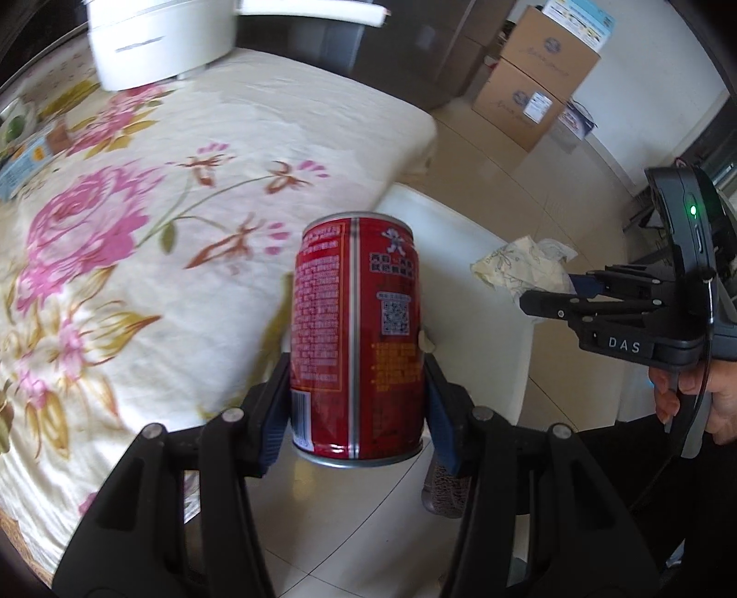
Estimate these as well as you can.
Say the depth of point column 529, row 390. Around 52.6 cm.
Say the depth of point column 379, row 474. Around 39.8 cm.
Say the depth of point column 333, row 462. Around 8.2 cm.
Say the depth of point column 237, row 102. Around 22.5 cm.
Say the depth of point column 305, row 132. Around 21.9 cm.
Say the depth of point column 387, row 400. Around 8.7 cm.
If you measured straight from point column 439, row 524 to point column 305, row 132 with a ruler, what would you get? Somewhere around 62.9 cm.
